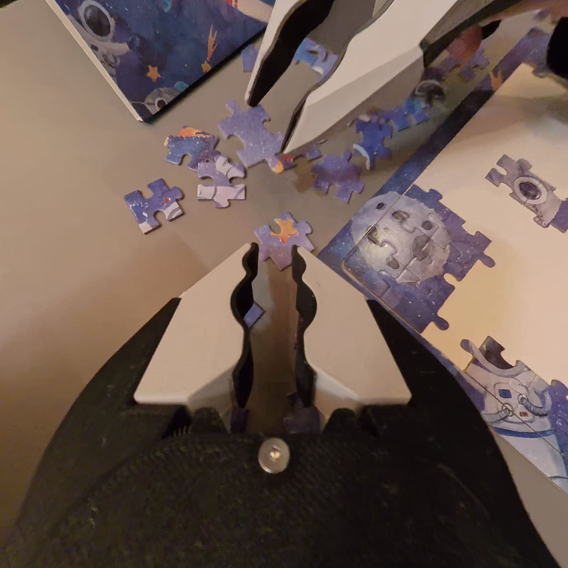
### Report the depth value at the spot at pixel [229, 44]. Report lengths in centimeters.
approx. 19.4 cm

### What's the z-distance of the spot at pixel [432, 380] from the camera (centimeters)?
approx. 7.0 cm

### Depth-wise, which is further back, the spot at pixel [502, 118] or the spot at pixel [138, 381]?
the spot at pixel [502, 118]

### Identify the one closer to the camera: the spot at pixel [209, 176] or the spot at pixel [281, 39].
the spot at pixel [281, 39]

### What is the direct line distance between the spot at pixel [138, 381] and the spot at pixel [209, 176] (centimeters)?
approx. 14.5 cm

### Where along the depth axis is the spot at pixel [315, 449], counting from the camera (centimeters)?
approx. 5.3 cm

